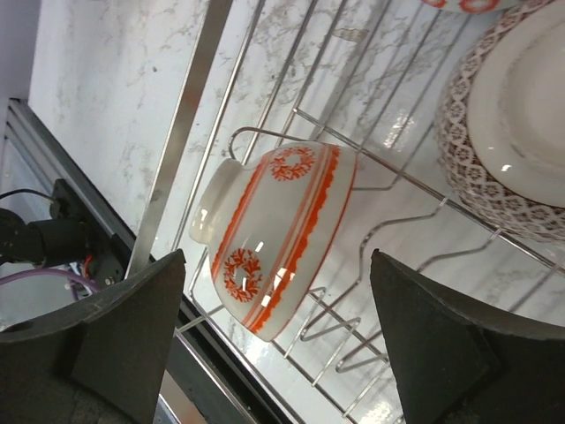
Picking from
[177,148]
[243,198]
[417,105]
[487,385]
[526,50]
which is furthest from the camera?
[417,105]

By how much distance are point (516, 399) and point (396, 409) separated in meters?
0.226

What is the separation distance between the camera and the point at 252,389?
1.110 feet

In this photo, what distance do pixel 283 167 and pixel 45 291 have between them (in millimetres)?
620

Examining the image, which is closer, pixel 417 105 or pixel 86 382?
pixel 86 382

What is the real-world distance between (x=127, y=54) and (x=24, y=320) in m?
0.585

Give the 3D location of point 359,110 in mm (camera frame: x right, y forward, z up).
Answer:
(55, 242, 72)

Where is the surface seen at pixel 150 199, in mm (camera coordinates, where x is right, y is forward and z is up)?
(-78, 207, 8)

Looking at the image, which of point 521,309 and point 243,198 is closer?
point 243,198

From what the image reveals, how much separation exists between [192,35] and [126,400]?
32.3 cm

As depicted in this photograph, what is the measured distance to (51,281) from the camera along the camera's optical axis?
1.879 ft

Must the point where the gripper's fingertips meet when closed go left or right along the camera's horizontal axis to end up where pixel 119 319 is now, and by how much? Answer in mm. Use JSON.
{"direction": "left", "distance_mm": 40}

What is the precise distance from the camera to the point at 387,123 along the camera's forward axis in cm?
23.3

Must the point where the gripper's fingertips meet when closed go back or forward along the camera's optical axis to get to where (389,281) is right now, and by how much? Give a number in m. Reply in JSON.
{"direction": "back", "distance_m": 0.026}

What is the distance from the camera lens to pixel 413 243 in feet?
0.763

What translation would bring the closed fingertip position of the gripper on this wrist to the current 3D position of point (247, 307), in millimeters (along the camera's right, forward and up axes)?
(-13, 6, -22)

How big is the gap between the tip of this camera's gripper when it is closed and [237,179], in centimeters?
4.6

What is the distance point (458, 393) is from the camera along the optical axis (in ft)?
0.250

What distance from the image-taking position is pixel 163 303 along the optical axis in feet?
0.400

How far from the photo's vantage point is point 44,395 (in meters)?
0.062

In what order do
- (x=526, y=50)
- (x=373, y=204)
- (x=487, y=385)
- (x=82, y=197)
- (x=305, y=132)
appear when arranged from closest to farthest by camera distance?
(x=487, y=385) → (x=526, y=50) → (x=373, y=204) → (x=305, y=132) → (x=82, y=197)

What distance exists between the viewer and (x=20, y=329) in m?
0.073

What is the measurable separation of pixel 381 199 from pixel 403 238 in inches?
1.21

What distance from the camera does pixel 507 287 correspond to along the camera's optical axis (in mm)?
204

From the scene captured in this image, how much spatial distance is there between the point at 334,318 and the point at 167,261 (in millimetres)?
181

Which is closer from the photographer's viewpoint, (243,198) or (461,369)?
(461,369)

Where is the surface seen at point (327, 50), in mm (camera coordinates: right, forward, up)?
(34, 251, 118)
